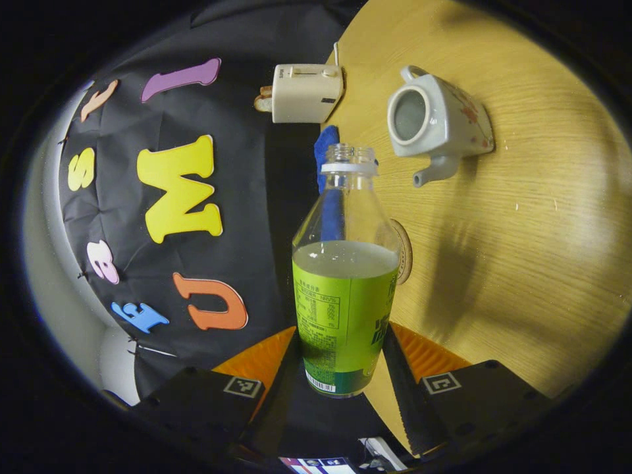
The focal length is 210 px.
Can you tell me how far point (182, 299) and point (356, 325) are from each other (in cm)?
81.0

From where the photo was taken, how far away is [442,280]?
0.557ft

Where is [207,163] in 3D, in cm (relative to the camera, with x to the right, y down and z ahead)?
(-32.9, -24.5, 53.2)

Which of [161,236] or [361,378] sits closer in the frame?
[361,378]

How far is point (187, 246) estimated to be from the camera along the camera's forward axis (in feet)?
1.999

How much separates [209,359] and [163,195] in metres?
0.781

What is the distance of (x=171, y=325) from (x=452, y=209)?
1.035 metres

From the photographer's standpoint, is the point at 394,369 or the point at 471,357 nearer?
the point at 394,369

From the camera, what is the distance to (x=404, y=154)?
116 mm

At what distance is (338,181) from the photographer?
10.4 cm

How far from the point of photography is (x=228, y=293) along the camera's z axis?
2.190 ft

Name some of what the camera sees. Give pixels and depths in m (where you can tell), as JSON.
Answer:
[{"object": "uncapped water bottle", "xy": [344, 309]}, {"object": "worktop", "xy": [543, 249]}, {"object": "lidless teapot", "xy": [437, 122], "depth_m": 0.083}]

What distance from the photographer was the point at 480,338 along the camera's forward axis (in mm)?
115

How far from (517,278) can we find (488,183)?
0.081m

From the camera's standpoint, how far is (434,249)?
0.181 m

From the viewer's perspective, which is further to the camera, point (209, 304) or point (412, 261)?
point (209, 304)

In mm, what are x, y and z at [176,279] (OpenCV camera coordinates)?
(-520, 170, 641)

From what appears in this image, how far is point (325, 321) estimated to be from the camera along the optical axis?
0.316ft
